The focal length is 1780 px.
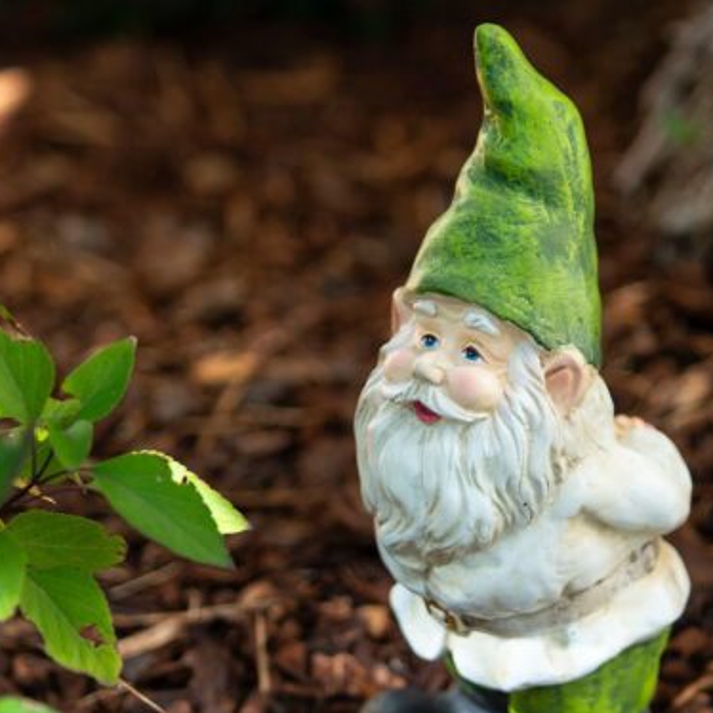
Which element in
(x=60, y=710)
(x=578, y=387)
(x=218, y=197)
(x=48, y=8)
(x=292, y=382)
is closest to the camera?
(x=578, y=387)

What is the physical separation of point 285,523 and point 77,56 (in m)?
2.19

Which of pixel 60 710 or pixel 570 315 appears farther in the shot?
pixel 60 710

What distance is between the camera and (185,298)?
3855mm

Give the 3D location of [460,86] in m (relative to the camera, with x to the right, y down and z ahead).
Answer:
(0.27, -0.70, 4.68)

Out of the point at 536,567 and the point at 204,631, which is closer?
the point at 536,567

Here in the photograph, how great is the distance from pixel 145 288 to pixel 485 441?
1.97 metres

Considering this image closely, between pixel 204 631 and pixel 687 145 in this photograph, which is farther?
pixel 687 145

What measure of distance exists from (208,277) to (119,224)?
35 cm

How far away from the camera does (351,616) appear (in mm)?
2804

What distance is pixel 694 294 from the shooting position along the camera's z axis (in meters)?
3.46

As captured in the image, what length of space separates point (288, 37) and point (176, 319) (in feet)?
4.81

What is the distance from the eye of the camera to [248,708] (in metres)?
2.62

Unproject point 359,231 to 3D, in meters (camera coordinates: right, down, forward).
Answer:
(0.01, -0.29, 4.11)

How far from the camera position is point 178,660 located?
2.73 metres

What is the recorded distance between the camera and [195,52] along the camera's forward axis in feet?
16.0

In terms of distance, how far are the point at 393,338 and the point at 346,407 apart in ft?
4.01

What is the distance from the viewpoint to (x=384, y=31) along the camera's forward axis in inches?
196

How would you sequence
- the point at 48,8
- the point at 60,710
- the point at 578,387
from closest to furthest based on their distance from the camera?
1. the point at 578,387
2. the point at 60,710
3. the point at 48,8

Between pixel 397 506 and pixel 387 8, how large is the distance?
3146 millimetres

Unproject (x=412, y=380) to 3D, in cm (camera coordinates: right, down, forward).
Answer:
(6, 3, 206)

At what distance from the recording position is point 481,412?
204 centimetres

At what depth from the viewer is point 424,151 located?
4409mm
